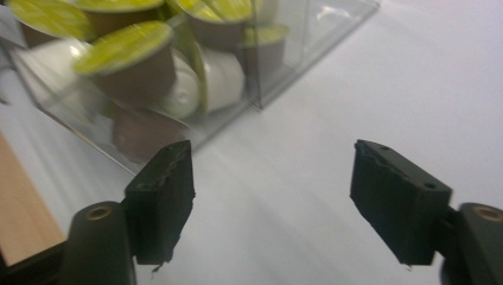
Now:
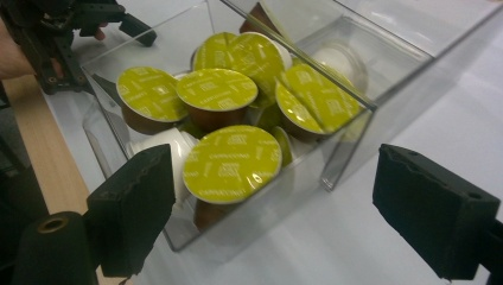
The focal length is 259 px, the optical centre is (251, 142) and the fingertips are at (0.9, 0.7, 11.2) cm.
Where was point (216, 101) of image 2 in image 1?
[112, 4]
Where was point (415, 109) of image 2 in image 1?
[335, 29]
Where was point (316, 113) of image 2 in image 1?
[215, 6]
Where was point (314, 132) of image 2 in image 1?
[214, 22]
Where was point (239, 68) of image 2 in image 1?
out of view
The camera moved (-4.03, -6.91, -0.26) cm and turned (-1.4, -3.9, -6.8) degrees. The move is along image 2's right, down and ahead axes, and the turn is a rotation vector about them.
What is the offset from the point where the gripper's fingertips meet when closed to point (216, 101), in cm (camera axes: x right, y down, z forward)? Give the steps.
In image 1: (112, 4)
Lens distortion: small
Corrected for the turn = (112, 4) rotated by (1.4, 3.9, 6.8) degrees = (149, -14)
Shift in y = -14 − 101 = -115 px
Pixels from centre = -14 − 142 = -156 px
Depth = (focal length × move down − pixels from centre × move ahead) / shift = (259 × (-6.91) − (-156) × (-0.26)) / (-115) = (-1789.69 − 40.56) / (-115) = -1830.25 / (-115) = 15.9 cm
Right of the camera = (x − centre x) × depth / focal length = (216 − 251) × 15.9 / 259 = -2.1 cm
Down from the camera = (y − centre y) × depth / focal length = (101 − 142) × 15.9 / 259 = -2.5 cm
Offset = (right, down, depth) − fingertips = (-2.1, -2.5, 15.9) − (0.9, 0.7, 11.2) = (-3.0, -3.2, 4.7) cm
If I closed now, would that point be between the fingertips? no
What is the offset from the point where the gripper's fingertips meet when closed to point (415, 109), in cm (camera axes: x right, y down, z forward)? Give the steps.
In image 1: (335, 29)
Lens distortion: small
Corrected for the turn = (335, 29) rotated by (1.4, 3.9, 6.8) degrees = (370, 30)
Shift in y = 30 − 109 = -79 px
Pixels from centre = 30 − 142 = -112 px
Depth = (focal length × move down − pixels from centre × move ahead) / shift = (259 × (-6.91) − (-112) × (-0.26)) / (-79) = (-1789.69 − 29.12) / (-79) = -1818.81 / (-79) = 23.0 cm
Right of the camera ≈ 14.8 cm
Down from the camera ≈ -2.9 cm
Offset = (right, down, depth) − fingertips = (14.8, -2.9, 23.0) − (0.9, 0.7, 11.2) = (13.9, -3.6, 11.8) cm
If I closed now, would that point be between the fingertips? no
